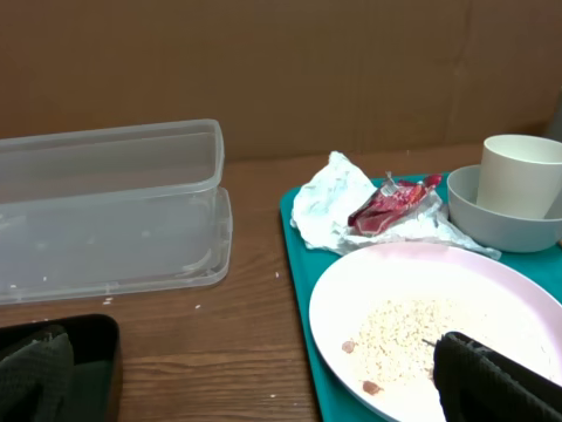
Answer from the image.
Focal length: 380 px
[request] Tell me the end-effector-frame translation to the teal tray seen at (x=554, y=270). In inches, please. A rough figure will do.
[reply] 11 in to the right / 5 in down / 8 in forward
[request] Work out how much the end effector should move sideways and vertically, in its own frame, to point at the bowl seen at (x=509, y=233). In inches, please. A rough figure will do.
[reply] 9 in to the right / 4 in down
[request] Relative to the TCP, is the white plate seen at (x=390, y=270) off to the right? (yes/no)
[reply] Yes
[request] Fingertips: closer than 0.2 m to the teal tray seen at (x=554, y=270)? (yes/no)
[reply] No
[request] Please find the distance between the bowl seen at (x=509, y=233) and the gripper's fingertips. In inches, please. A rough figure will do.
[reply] 13 in
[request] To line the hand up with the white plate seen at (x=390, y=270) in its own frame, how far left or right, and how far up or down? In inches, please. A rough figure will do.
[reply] 5 in to the right / 5 in down
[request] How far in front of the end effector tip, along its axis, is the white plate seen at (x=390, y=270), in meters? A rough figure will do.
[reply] 0.21 m
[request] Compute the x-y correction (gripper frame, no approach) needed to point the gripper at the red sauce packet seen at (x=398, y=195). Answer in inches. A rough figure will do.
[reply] 6 in to the right / 4 in down
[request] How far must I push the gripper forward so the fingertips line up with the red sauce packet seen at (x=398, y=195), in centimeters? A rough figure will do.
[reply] 31 cm
